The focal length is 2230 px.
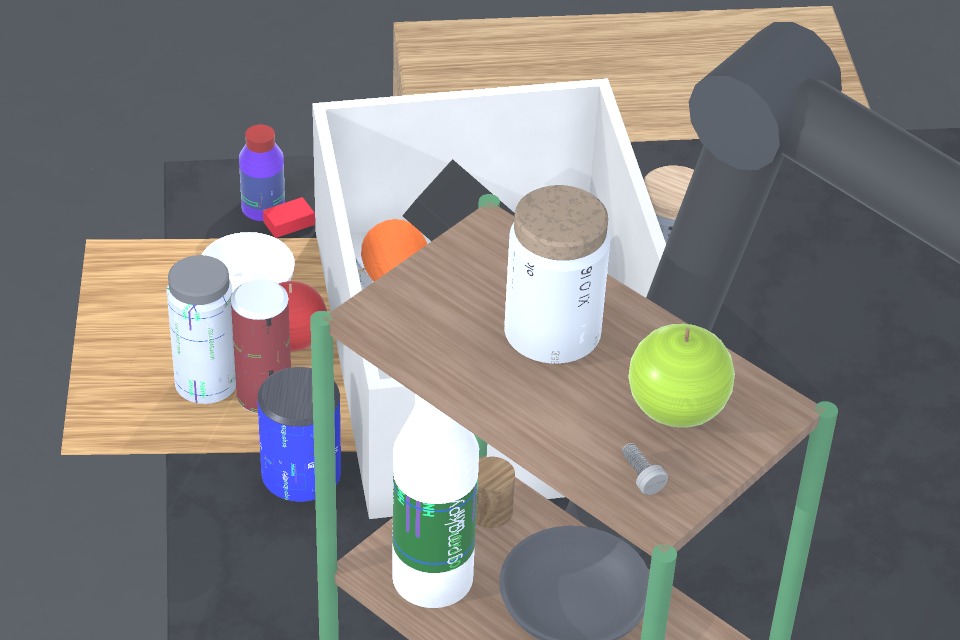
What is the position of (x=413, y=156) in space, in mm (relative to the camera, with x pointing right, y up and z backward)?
(-68, 166, -2261)

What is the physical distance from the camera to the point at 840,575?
2.012m

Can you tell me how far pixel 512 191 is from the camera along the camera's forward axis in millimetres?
2318

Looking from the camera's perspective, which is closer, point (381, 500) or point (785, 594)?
point (785, 594)

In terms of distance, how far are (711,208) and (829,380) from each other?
2.348 feet

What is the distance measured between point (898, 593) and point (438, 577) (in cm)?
56.9

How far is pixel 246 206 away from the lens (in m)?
2.327

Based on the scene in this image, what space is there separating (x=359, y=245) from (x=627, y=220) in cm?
30.0

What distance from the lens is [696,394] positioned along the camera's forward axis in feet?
4.499

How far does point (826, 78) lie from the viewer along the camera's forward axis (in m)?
1.448

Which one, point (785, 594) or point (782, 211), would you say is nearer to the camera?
point (785, 594)

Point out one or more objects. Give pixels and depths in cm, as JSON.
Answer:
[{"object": "cylinder", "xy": [495, 492], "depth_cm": 165.8}, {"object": "block", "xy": [289, 217], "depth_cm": 230.9}]

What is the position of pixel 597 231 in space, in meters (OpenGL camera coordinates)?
(0.073, 0.055, -1.382)

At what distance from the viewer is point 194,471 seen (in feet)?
6.814

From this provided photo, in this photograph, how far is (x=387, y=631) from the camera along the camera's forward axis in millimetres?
1949

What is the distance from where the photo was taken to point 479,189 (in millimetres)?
2172

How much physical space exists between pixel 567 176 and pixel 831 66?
0.875 metres

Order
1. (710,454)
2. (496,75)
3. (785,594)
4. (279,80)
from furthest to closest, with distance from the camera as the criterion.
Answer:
(279,80), (496,75), (785,594), (710,454)
